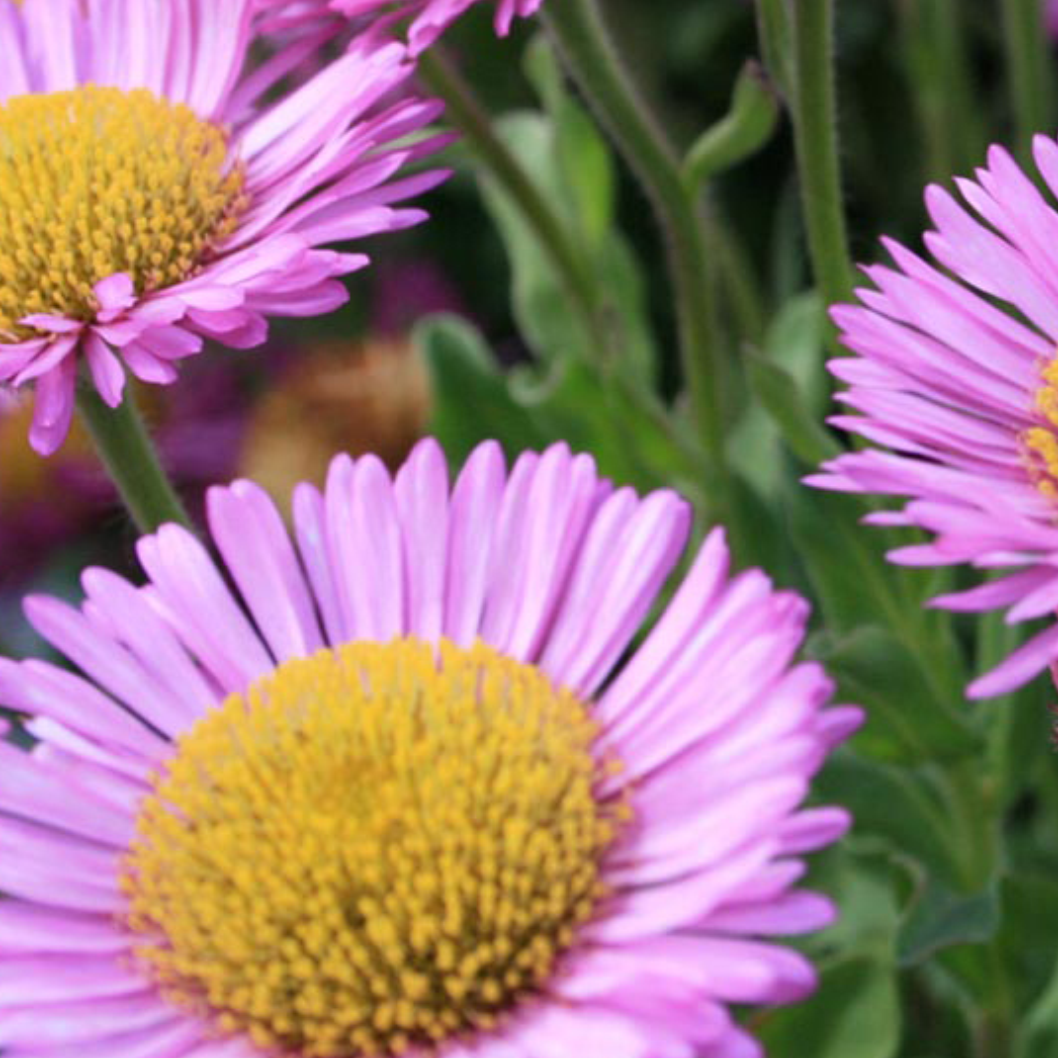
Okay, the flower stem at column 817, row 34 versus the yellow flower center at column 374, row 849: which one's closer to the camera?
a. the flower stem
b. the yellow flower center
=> b
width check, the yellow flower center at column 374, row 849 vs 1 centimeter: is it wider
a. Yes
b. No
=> a
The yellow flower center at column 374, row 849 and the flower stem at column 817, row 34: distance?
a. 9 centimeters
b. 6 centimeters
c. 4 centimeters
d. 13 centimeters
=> b
